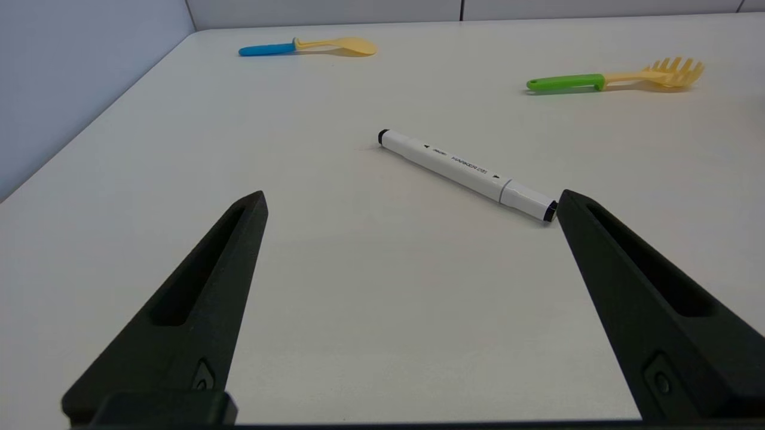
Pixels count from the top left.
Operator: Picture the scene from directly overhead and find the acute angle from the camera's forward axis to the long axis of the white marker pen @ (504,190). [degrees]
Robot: 46 deg
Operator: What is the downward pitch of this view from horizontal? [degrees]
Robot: 42 deg
